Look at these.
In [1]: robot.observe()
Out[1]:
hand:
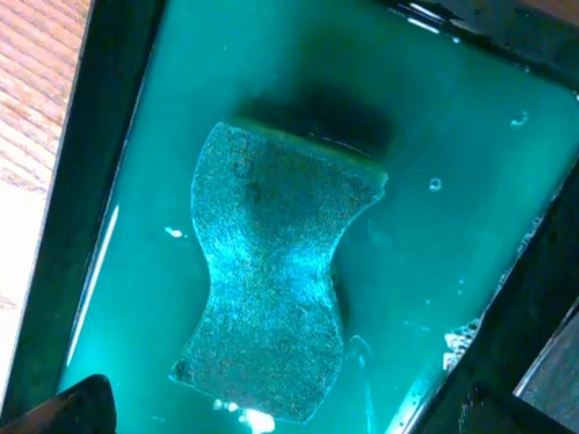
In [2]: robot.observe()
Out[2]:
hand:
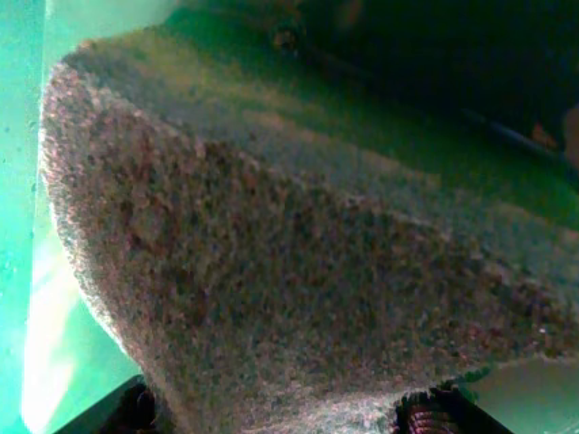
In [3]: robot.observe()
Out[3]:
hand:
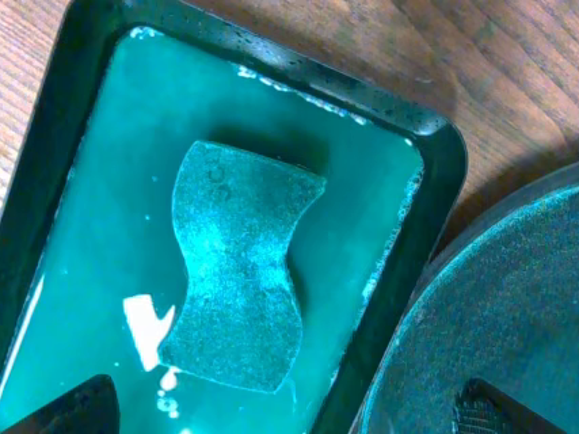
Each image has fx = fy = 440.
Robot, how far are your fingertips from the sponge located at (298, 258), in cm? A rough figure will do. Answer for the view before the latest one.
Approx. 5 centimeters.

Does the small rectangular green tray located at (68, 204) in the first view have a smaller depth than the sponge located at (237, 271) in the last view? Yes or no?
Yes.

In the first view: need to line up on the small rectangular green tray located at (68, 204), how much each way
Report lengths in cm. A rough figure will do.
Left 8 centimeters / up 1 centimeter.

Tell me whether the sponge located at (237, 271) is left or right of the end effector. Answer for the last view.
Left.

